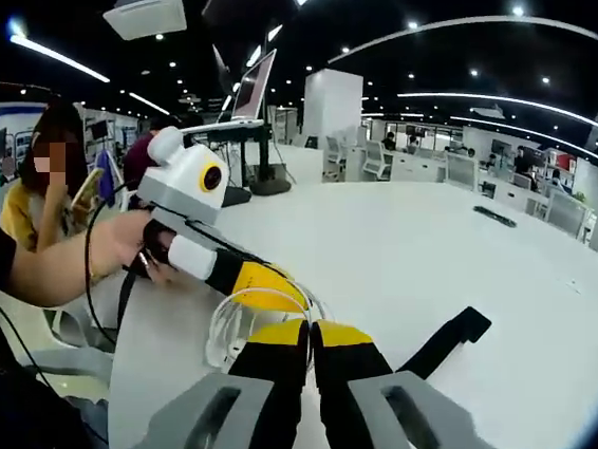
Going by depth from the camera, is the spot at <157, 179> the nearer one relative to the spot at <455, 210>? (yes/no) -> Yes.
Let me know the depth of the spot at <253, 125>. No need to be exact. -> It's about 592 mm away.
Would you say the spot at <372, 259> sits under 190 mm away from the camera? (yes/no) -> No.
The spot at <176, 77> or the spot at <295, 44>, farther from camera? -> The farther one is the spot at <176, 77>.
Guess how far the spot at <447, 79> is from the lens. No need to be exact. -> It's 3302 mm away.
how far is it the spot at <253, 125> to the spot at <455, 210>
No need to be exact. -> 616 mm or so.
